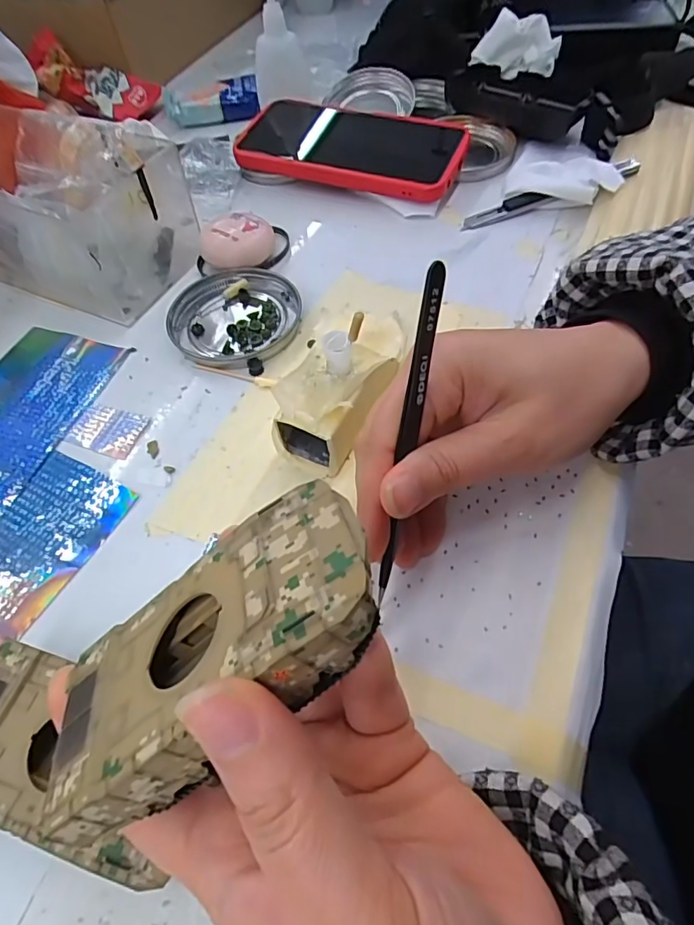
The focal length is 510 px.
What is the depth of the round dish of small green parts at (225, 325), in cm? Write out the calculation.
Opposite edges: (165, 320), (301, 320)
Actual size ≈ 8.3 cm
Apparent size = 301 − 165 = 136 px
Distance = focal length × actual size ÷ apparent size = 510 × 8.3 ÷ 136 = 31.1 cm
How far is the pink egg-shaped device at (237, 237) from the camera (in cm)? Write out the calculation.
Opposite edges: (200, 241), (275, 241)
Actual size ≈ 4.9 cm
Apparent size = 275 − 200 = 75 px
Distance = focal length × actual size ÷ apparent size = 510 × 4.9 ÷ 75 = 33.3 cm
